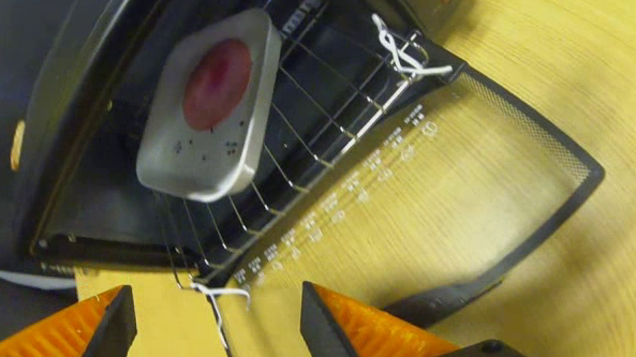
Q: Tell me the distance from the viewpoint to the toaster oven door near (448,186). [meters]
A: 0.203 meters.
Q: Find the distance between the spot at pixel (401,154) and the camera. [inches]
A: 9.0 inches.
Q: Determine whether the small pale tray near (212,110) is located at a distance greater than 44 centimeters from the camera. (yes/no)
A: No.
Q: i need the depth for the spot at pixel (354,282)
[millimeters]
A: 224 millimeters.
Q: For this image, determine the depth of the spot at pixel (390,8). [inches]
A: 6.7 inches.
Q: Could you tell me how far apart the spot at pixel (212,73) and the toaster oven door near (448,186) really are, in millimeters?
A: 201 millimeters.
